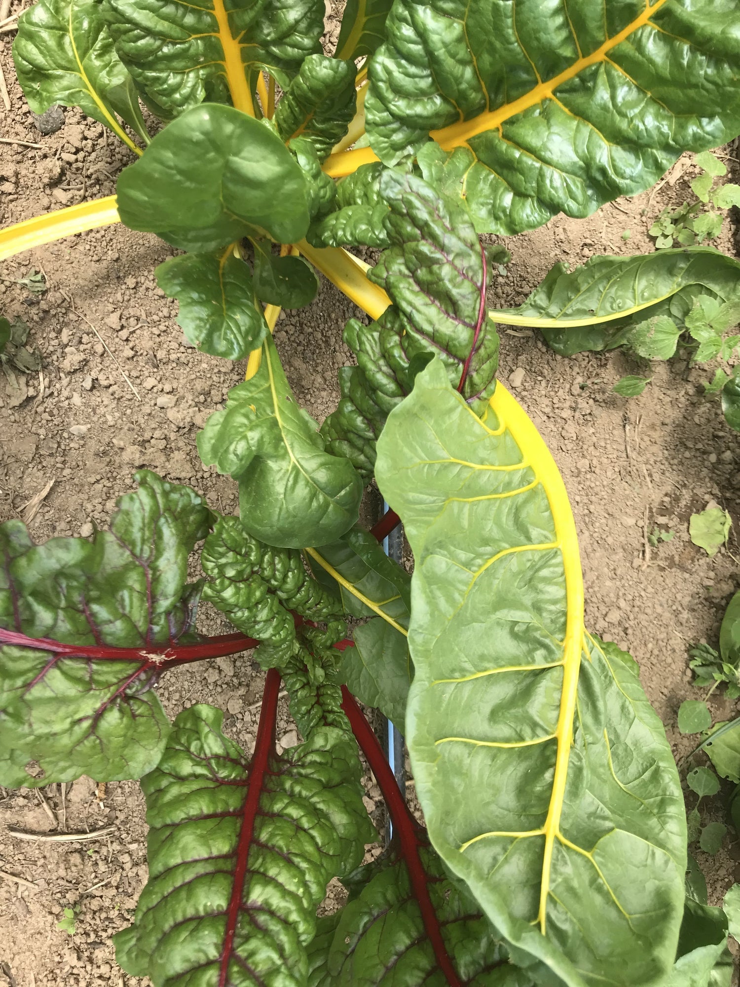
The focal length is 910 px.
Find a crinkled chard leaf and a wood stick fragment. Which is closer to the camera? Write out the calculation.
Crinkled chard leaf: pixel (416, 316), depth ≈ 42.6 cm
Wood stick fragment: pixel (62, 835), depth ≈ 57.7 cm
Compare the depths: 42.6 < 57.7
Closer: crinkled chard leaf
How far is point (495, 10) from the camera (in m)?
0.447
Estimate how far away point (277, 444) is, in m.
0.446
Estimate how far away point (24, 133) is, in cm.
59.8
